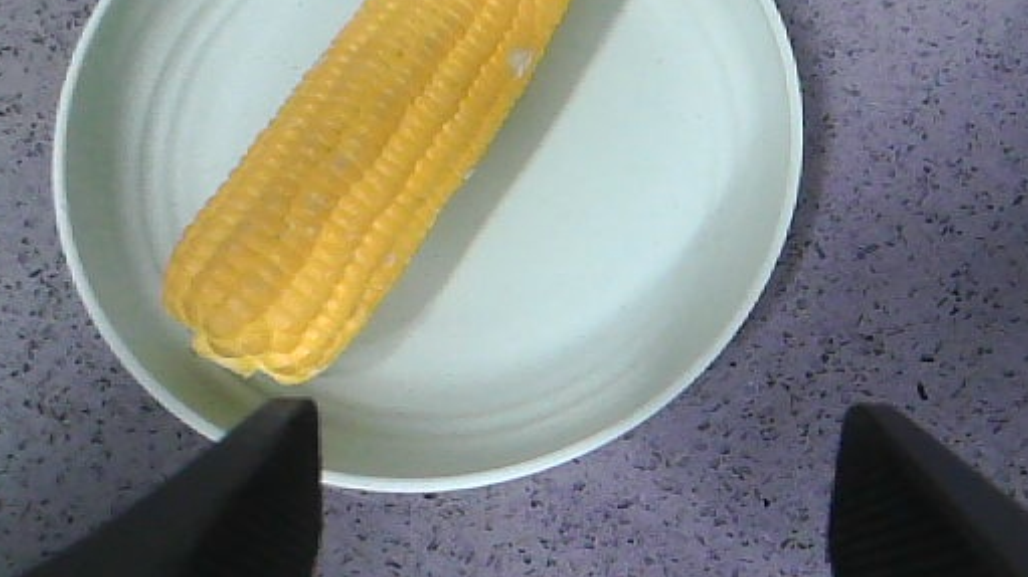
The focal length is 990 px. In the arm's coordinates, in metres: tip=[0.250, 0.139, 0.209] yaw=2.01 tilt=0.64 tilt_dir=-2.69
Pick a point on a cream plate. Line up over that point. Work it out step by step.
Cream plate: pixel (600, 258)
Where the gripper would land: (580, 487)
Error right in the image ≈ 0.005 m
Error up in the image ≈ 0.061 m
Image right, in the arm's axes = (cos(yaw), sin(yaw)) = (cos(2.01), sin(2.01)) = (-0.425, 0.905)
Image up, in the arm's axes = (-sin(yaw), cos(yaw)) = (-0.905, -0.425)
Move = error right × image right + error up × image up = 0.005 × (-0.425, 0.905) + 0.061 × (-0.905, -0.425) = (-0.057, -0.021) m
Goal = tip + move = (0.250, 0.139) + (-0.057, -0.021) = (0.193, 0.118) m
Length of the move = √((-0.057)² + (-0.021)²) = 0.061 m
Lined up already (within 0.02 m)? 0.061 ≥ 0.02, so no
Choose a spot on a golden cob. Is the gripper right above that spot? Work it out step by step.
Golden cob: pixel (284, 266)
Where the gripper would land: (580, 487)
Error right in the image ≈ -0.067 m
Error up in the image ≈ 0.047 m
Image right, in the arm's axes = (cos(yaw), sin(yaw)) = (cos(2.01), sin(2.01)) = (-0.425, 0.905)
Image up, in the arm's axes = (-sin(yaw), cos(yaw)) = (-0.905, -0.425)
Move = error right × image right + error up × image up = -0.067 × (-0.425, 0.905) + 0.047 × (-0.905, -0.425) = (-0.014, -0.081) m
Goal = tip + move = (0.250, 0.139) + (-0.014, -0.081) = (0.236, 0.058) m
Length of the move = √((-0.014)² + (-0.081)²) = 0.082 m
Lined up (within 0.02 m)? 0.082 ≥ 0.02, so no
